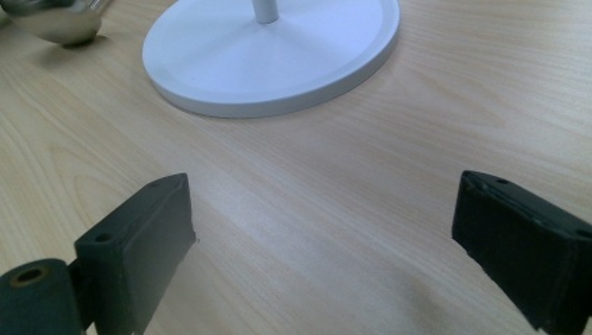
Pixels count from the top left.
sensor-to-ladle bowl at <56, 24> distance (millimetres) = 264
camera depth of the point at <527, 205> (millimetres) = 72
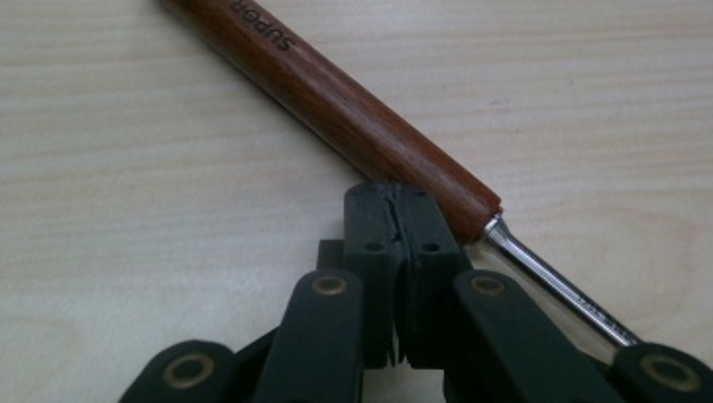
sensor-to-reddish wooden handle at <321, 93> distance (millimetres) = 105
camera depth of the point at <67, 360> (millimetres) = 96
